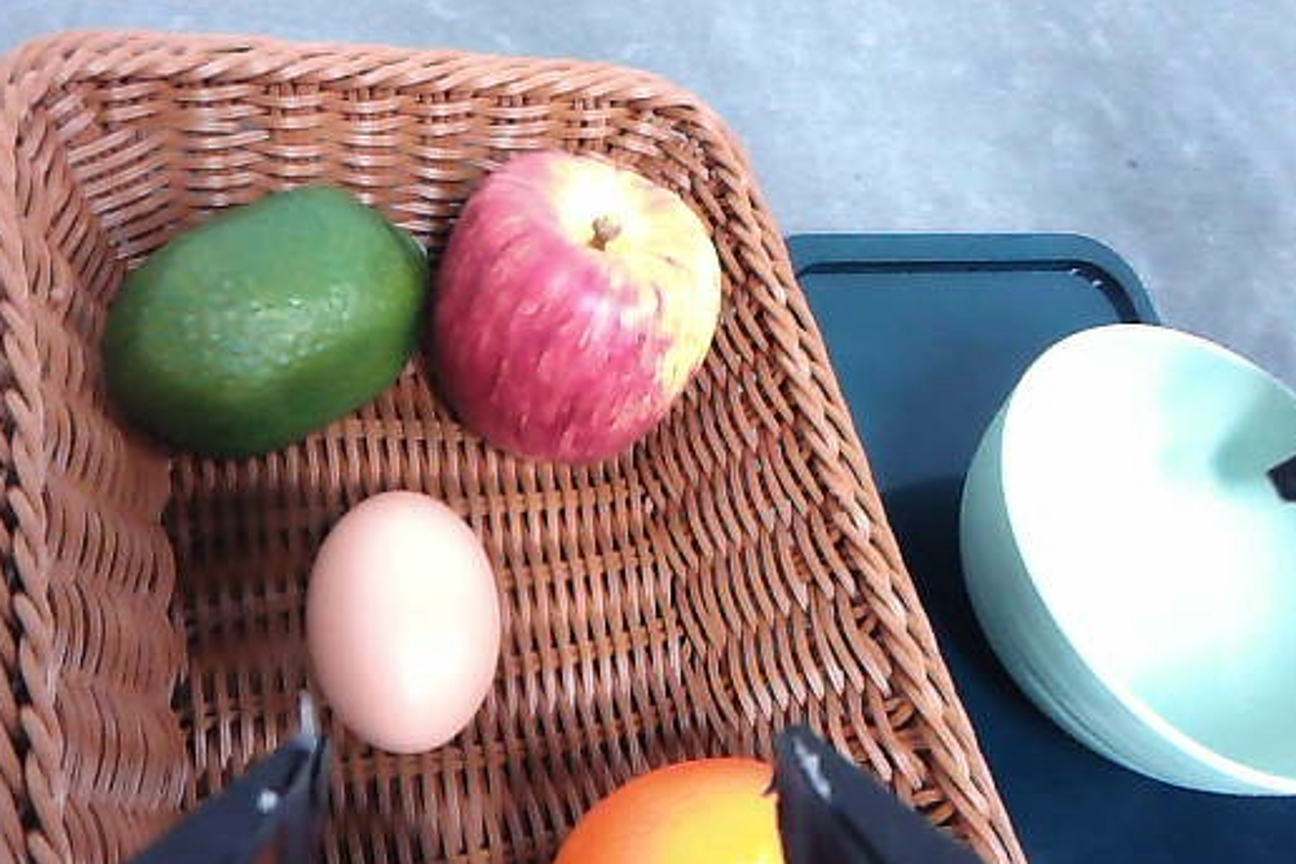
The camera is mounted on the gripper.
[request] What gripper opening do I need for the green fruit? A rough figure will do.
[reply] 0.05 m
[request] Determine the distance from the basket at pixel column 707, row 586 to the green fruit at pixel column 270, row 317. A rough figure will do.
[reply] 0.13 m
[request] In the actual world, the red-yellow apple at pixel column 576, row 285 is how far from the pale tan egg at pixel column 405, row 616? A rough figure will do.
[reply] 0.08 m
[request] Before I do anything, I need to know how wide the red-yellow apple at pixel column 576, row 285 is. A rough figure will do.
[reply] 0.07 m
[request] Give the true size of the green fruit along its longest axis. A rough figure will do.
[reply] 0.08 m
